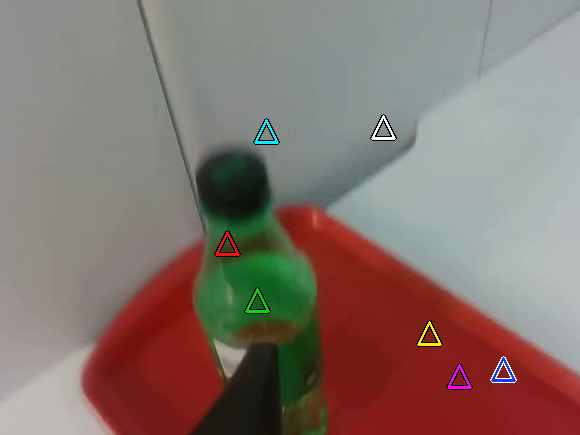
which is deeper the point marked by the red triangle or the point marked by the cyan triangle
The point marked by the cyan triangle.
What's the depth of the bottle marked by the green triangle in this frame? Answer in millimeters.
264 millimetres.
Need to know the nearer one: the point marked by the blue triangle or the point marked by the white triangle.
The point marked by the blue triangle.
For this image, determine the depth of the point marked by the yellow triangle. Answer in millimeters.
443 millimetres.
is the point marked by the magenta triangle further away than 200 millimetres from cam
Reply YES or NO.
YES.
